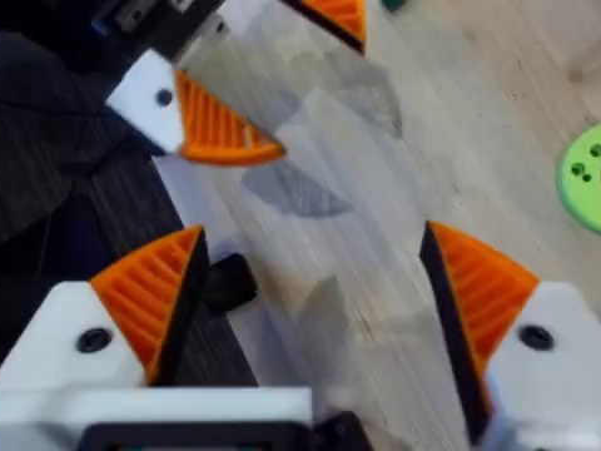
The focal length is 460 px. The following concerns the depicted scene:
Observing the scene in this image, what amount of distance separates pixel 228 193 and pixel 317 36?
174 millimetres

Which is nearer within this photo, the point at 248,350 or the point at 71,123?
the point at 248,350

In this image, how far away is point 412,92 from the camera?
1.337 ft

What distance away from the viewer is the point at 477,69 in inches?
15.51

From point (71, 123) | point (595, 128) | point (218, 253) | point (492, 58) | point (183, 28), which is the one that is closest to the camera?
point (183, 28)

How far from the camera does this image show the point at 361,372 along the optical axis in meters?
0.394

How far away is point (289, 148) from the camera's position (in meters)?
0.433

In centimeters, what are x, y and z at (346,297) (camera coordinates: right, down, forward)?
(4.0, 6.4, 40.5)

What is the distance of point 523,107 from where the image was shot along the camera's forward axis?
380mm

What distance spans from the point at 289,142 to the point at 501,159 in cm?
18.8

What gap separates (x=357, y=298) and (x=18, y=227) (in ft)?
4.908

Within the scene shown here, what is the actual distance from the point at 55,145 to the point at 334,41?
4.515 ft

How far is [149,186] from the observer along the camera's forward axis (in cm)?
141.2

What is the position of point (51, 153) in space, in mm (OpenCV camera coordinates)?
(-820, -239, 1521)

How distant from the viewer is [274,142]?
10.21 inches

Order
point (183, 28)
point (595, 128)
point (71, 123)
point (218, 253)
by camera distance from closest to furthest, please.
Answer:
point (183, 28) → point (595, 128) → point (218, 253) → point (71, 123)

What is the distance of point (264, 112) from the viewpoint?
1.460 feet

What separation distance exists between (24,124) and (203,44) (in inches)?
61.43

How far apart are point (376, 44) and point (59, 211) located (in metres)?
1.367

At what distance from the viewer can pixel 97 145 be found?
4.848 ft

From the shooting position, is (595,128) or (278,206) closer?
(595,128)

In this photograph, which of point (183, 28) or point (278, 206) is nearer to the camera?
point (183, 28)

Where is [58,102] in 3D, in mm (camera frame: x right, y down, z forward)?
(-809, -413, 1536)
